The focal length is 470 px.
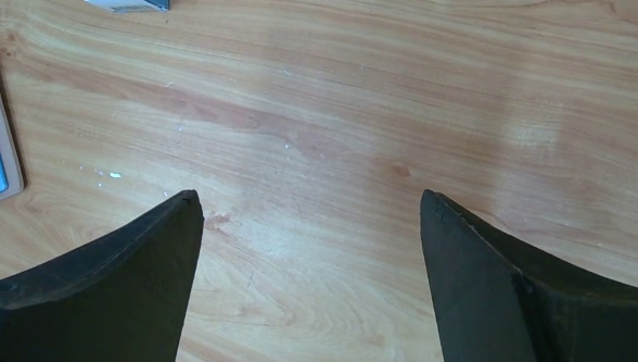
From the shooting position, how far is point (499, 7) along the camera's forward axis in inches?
8.74

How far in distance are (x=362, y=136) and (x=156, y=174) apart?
0.128 metres

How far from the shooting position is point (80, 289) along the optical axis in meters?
0.075

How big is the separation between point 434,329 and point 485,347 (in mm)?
154

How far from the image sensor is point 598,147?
8.48 inches

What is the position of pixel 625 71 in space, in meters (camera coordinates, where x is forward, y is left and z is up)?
(0.210, -0.139, 0.050)

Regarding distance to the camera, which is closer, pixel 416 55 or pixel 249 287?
pixel 416 55

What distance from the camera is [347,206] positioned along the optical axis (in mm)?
250

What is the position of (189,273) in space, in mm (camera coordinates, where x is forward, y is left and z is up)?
(137, 38, -27)

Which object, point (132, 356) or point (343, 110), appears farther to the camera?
point (343, 110)

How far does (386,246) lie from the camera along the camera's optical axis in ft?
0.805

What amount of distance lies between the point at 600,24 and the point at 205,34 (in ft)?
0.669

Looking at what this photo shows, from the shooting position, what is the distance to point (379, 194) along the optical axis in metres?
0.244

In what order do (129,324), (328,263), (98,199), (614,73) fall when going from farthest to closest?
(98,199), (328,263), (614,73), (129,324)

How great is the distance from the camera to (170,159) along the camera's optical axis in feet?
0.909

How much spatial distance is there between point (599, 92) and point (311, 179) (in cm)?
14.5

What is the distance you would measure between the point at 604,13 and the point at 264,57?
0.169 m

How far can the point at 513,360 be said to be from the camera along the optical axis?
0.272ft

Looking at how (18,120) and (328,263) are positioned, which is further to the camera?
(18,120)

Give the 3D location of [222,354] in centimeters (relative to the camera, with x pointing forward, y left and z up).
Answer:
(27.6, 5.6, -10.0)

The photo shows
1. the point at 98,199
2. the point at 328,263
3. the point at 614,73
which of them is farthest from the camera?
the point at 98,199

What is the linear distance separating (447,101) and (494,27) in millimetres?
42

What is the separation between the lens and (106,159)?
28.9cm
